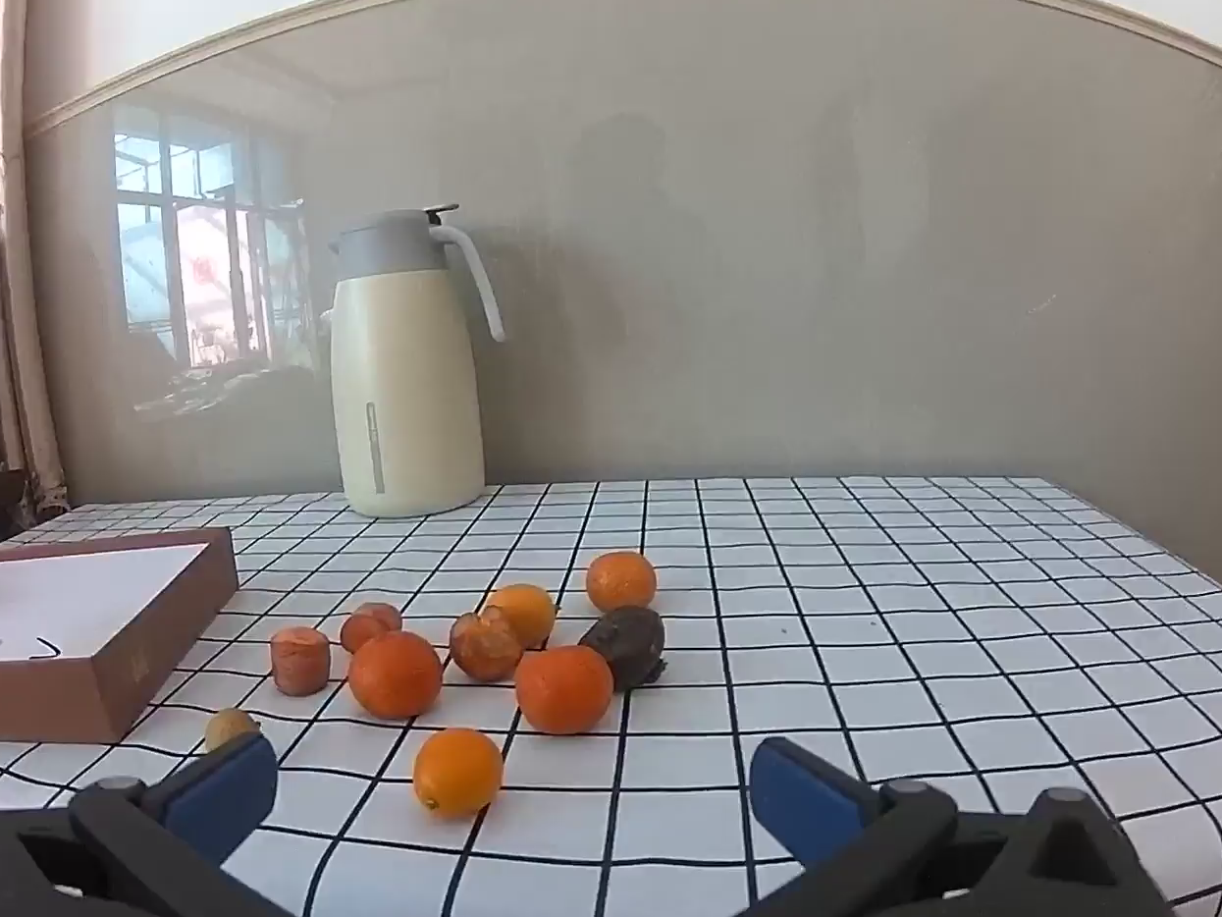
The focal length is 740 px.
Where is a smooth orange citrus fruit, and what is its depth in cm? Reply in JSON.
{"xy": [395, 674], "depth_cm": 31.3}
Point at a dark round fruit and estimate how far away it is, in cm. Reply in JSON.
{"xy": [629, 635], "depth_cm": 32.6}
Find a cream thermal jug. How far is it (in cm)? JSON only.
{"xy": [405, 400], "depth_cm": 61.0}
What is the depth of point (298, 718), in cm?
32.9
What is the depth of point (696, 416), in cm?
69.7
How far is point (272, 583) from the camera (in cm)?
51.0
